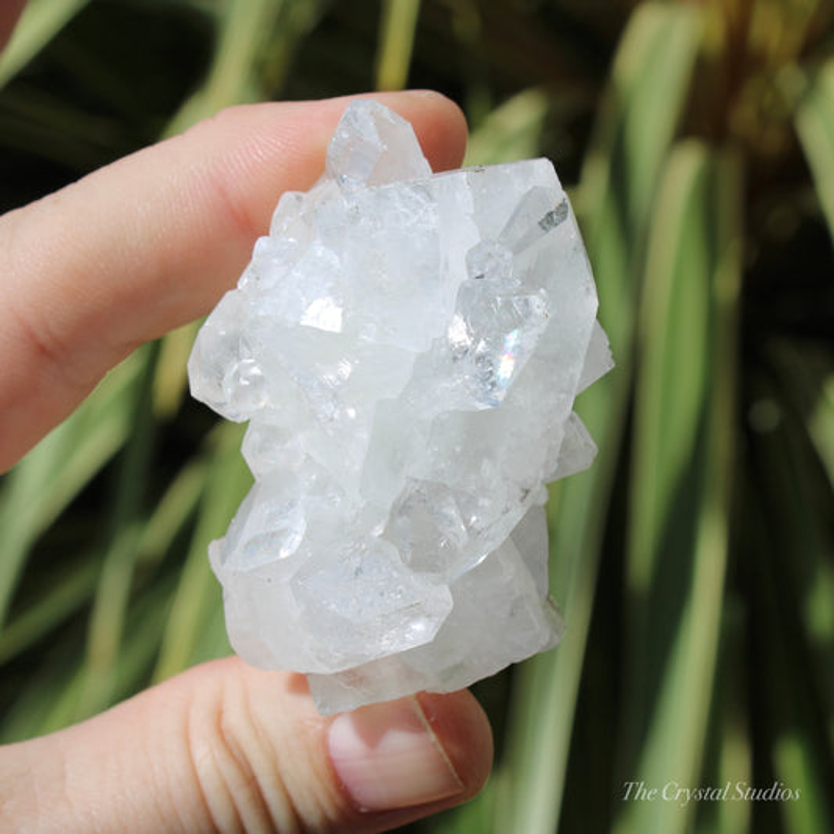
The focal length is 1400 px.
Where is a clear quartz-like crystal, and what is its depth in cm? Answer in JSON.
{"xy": [401, 415], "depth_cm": 15.2}
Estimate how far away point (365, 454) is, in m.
0.15
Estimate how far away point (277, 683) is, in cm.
17.2
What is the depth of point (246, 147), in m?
0.19
